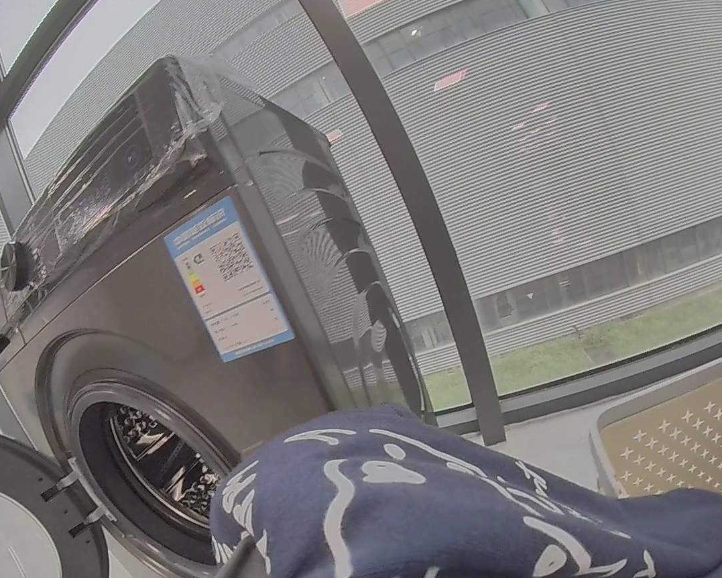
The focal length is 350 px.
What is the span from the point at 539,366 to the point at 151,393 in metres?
1.050

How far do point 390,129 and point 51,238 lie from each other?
28.60 inches

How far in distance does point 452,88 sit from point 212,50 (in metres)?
0.711

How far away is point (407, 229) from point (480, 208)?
0.712 ft

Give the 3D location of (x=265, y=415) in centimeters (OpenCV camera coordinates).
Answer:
(-7.5, 10.2, 26.2)

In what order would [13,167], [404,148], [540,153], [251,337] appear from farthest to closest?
1. [13,167]
2. [540,153]
3. [404,148]
4. [251,337]

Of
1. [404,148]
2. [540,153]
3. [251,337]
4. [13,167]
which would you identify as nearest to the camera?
[251,337]

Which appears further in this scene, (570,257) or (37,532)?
(570,257)

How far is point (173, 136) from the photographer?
21.1 cm

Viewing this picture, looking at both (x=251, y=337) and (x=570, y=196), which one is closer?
(x=251, y=337)

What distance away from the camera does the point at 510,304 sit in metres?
1.000

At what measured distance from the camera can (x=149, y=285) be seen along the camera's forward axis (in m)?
0.253

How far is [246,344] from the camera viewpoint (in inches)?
9.79

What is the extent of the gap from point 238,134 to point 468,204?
82.2cm

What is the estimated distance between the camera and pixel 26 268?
27.5 centimetres

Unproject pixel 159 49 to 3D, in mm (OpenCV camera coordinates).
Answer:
(-622, -854, 952)

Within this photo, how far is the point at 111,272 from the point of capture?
25.8 cm

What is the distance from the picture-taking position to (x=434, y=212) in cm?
82.8

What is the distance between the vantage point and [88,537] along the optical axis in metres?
0.346

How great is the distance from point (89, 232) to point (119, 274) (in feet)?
0.153

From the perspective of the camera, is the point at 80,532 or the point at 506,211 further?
the point at 506,211

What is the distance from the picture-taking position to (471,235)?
98.4 cm

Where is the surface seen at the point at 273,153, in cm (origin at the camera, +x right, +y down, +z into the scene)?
(-7.6, -12.8, 31.3)
